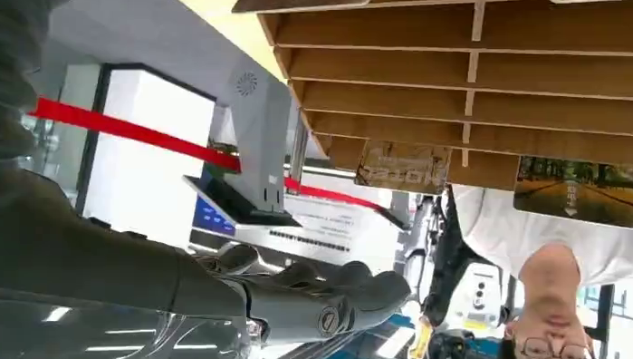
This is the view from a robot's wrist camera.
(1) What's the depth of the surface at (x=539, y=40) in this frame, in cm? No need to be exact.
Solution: Depth: 17cm.
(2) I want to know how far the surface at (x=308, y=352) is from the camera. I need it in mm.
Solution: Somewhere near 4147mm.
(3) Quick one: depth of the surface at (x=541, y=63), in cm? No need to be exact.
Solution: Around 19cm.
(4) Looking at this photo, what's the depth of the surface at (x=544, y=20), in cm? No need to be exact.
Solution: It's 18cm away.
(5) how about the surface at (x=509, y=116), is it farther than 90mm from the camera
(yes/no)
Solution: yes
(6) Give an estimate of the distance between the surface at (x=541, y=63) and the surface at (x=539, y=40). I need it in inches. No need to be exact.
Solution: Approximately 1in.
